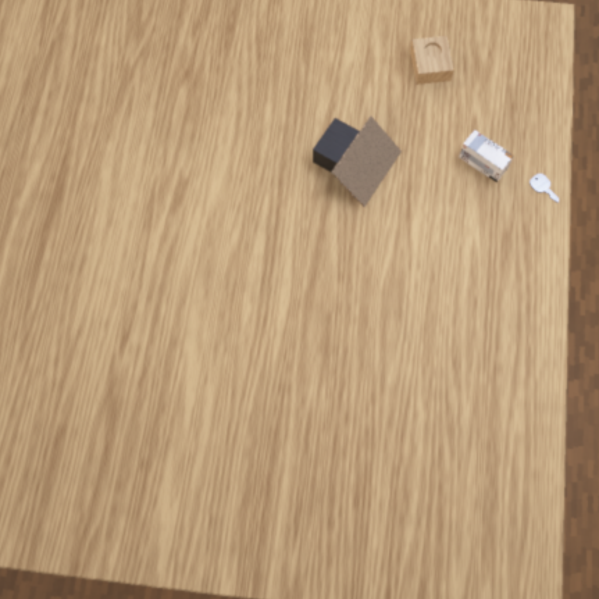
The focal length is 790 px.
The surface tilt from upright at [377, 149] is 49 degrees.
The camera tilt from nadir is 19 degrees.
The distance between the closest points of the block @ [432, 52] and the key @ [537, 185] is 8 in.
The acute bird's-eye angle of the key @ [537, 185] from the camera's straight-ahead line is 33 degrees.
